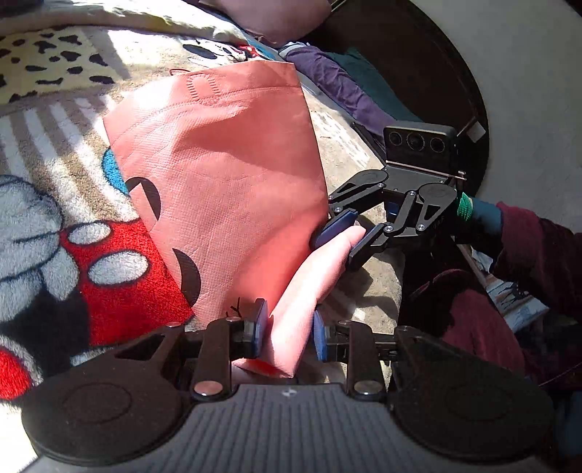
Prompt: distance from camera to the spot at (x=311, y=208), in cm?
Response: Approximately 20 centimetres.

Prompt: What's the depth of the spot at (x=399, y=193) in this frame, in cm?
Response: About 25 centimetres.

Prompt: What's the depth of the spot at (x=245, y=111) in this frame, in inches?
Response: It's about 6 inches away.

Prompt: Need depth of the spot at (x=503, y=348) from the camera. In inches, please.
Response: I'd say 13 inches.

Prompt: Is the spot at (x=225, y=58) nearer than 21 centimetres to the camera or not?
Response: Nope

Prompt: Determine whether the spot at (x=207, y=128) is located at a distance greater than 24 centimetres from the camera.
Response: Nope

